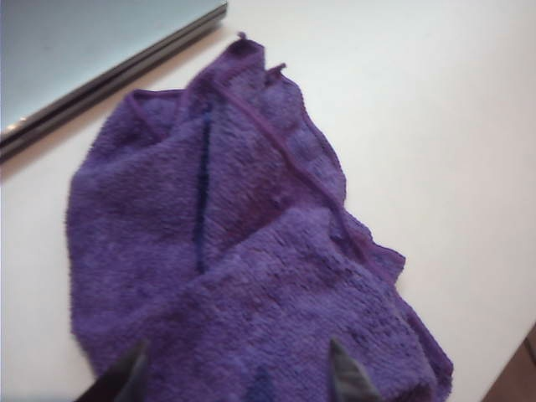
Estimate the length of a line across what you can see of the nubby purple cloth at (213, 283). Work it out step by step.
Physical span ~ 13.4 cm
Opposite edges: (84, 348), (350, 215)
Span in pixels = sqrt((350 - 84)**2 + (348 - 215)**2) = 297 px
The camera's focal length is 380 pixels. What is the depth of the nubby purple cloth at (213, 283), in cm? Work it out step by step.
Distance from the camera = focal length * physical span / span in pixels = 380 * 13.4 / 297 = 17.1 cm
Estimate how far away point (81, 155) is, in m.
0.214
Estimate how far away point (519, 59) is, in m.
0.352
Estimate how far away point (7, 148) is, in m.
0.199
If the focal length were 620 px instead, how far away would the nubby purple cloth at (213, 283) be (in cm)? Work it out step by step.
Distance from the camera = focal length * physical span / span in pixels = 620 * 13.4 / 297 = 28.0 cm
